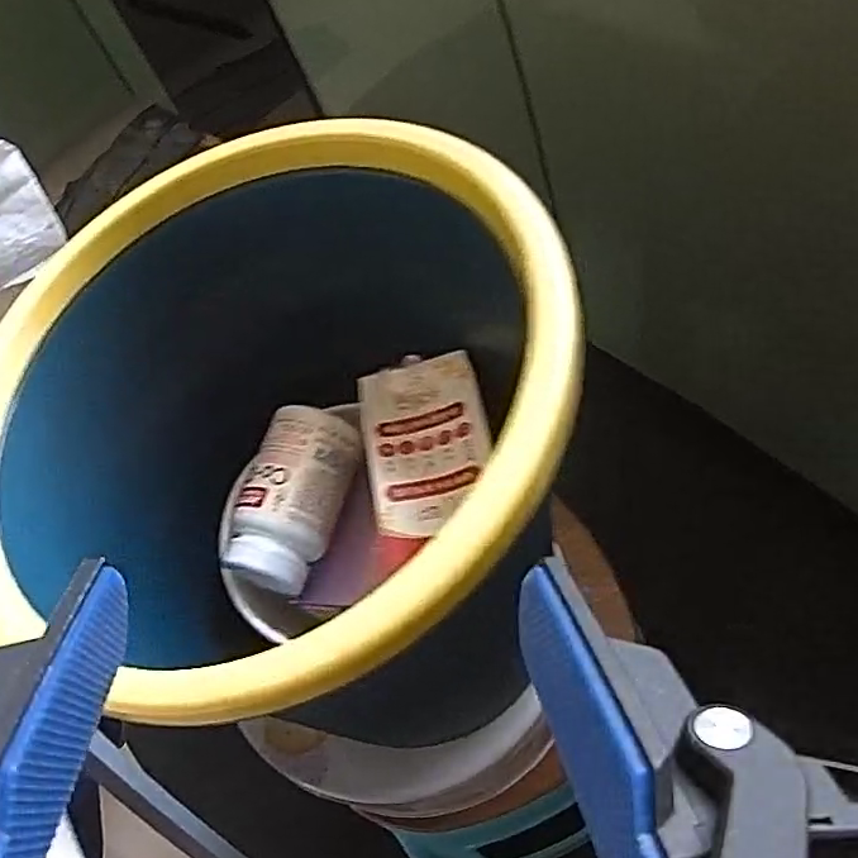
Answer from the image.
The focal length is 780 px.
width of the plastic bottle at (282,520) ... 5 cm
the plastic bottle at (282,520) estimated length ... 9 cm
